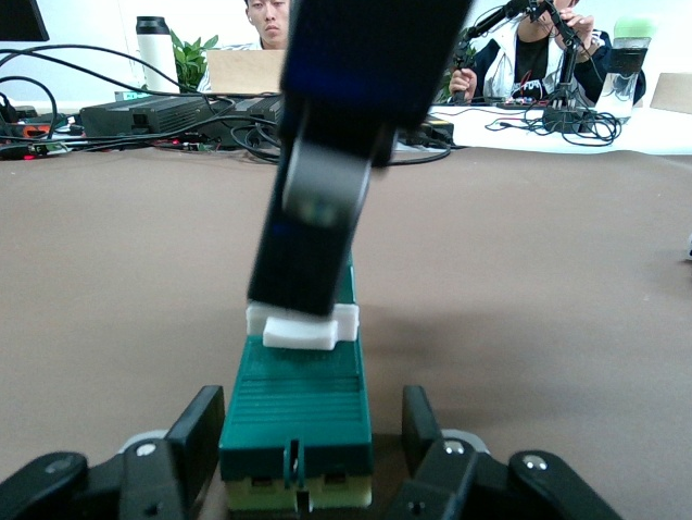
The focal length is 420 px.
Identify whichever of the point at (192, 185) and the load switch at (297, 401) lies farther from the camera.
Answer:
The point at (192, 185)
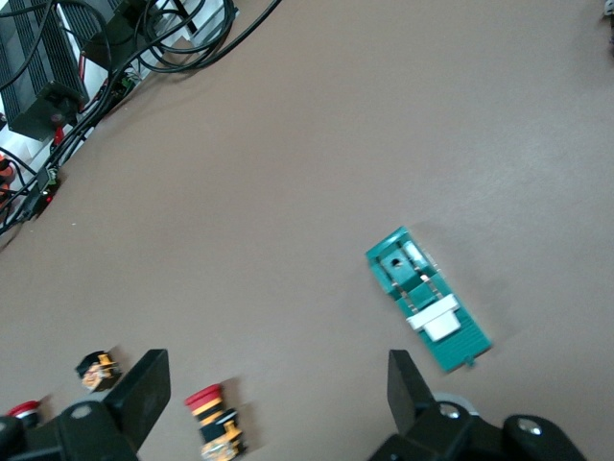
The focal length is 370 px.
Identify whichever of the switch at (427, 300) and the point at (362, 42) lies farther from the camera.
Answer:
The point at (362, 42)
